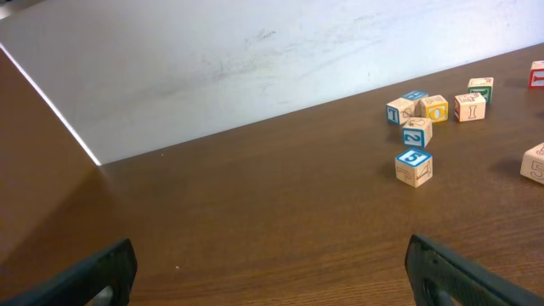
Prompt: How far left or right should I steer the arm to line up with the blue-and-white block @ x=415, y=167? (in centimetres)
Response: Right: 16.2 cm.

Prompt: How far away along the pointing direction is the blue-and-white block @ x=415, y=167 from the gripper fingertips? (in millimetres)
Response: Approximately 203 mm.

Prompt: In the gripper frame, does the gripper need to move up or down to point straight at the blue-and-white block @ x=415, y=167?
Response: Down.

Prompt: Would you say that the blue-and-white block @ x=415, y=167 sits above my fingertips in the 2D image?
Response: Yes.

